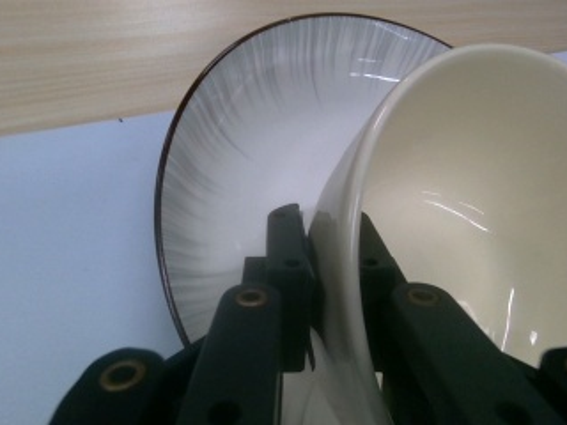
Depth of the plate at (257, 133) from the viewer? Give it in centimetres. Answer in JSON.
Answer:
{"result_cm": 14.9}
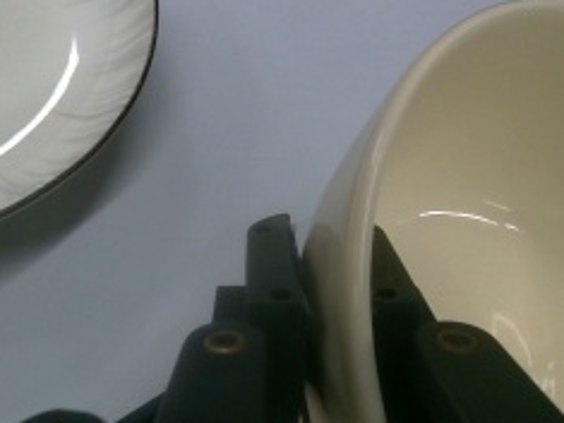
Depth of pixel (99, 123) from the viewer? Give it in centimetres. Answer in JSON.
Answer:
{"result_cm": 14.9}
